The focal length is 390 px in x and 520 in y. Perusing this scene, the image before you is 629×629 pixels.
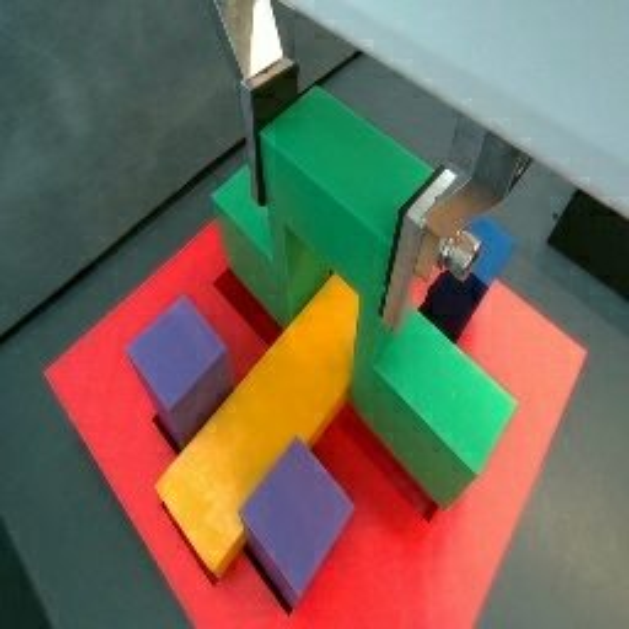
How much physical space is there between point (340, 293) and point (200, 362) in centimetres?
8.4

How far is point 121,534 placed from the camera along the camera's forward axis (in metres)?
0.231

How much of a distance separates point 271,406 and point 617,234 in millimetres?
299

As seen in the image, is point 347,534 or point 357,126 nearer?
point 357,126

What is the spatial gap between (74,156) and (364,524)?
299 mm

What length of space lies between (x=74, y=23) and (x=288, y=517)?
0.328 m

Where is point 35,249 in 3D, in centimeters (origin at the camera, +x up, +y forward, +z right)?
(3.9, 29.2, -20.8)

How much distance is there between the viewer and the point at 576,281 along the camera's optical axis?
326 millimetres

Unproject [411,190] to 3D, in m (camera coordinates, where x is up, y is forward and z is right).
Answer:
(0.032, 0.127, 0.035)

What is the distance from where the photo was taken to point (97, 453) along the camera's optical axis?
198 mm

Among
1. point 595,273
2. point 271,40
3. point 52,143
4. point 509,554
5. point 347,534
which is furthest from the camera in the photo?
point 595,273

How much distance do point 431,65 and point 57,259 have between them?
0.320m

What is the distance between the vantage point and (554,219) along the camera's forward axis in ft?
1.174

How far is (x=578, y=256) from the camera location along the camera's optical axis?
330mm

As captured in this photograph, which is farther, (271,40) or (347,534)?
(347,534)

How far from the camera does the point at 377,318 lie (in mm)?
141

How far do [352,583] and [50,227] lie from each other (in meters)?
0.291

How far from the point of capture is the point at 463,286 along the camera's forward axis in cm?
19.3

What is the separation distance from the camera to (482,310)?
24.4 cm

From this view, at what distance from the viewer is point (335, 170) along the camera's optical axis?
0.435 ft

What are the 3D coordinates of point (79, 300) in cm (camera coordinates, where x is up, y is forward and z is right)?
(1.0, 30.6, -18.2)

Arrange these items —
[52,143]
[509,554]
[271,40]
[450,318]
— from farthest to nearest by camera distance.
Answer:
1. [52,143]
2. [509,554]
3. [450,318]
4. [271,40]

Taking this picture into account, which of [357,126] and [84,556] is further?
[84,556]
